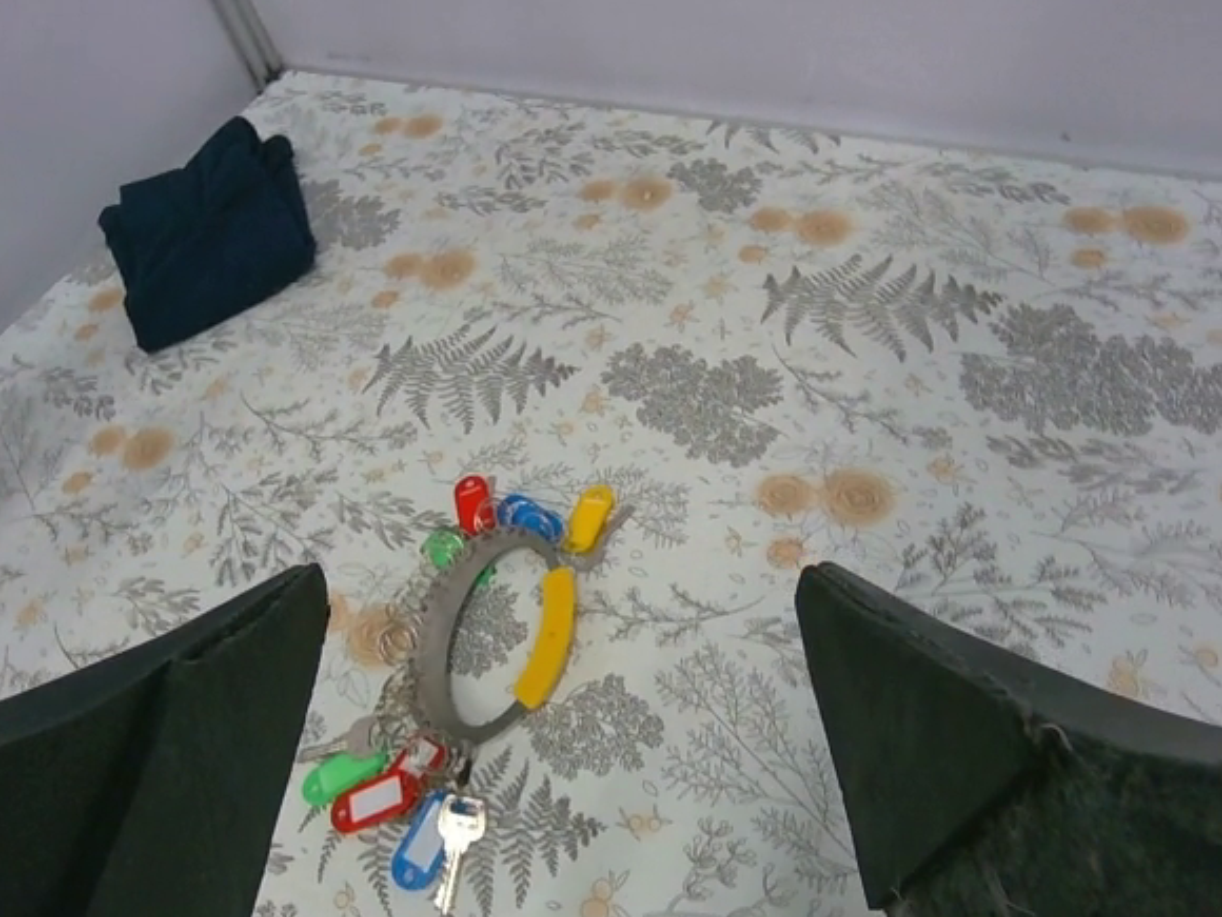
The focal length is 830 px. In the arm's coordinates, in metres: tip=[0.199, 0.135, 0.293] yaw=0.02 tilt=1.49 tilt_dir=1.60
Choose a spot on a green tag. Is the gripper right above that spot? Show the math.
Green tag: pixel (342, 772)
Going straight down, the gripper lands at: (691, 873)
Error right in the image ~ -0.178 m
Error up in the image ~ 0.054 m
Image right, in the arm's axes = (cos(yaw), sin(yaw)) = (cos(0.02), sin(0.02)) = (1.000, 0.020)
Image up, in the arm's axes = (-sin(yaw), cos(yaw)) = (-0.020, 1.000)
Move = error right * image right + error up * image up = -0.178 * (1.000, 0.020) + 0.054 * (-0.020, 1.000) = (-0.179, 0.050) m
Goal = tip + move = (0.199, 0.135) + (-0.179, 0.050) = (0.020, 0.185) m
Distance to move = sqrt((-0.179)**2 + 0.050**2) = 0.186 m
Lined up (within 0.02 m)? 0.186 >= 0.02, so no
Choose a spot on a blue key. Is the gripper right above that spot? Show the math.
Blue key: pixel (418, 859)
Going straight down, the gripper lands at: (691, 873)
Error right in the image ~ -0.132 m
Error up in the image ~ 0.010 m
Image right, in the arm's axes = (cos(yaw), sin(yaw)) = (cos(0.02), sin(0.02)) = (1.000, 0.020)
Image up, in the arm's axes = (-sin(yaw), cos(yaw)) = (-0.020, 1.000)
Move = error right * image right + error up * image up = -0.132 * (1.000, 0.020) + 0.010 * (-0.020, 1.000) = (-0.132, 0.007) m
Goal = tip + move = (0.199, 0.135) + (-0.132, 0.007) = (0.067, 0.142) m
Distance to move = sqrt((-0.132)**2 + 0.007**2) = 0.132 m
Lined up (within 0.02 m)? 0.132 >= 0.02, so no
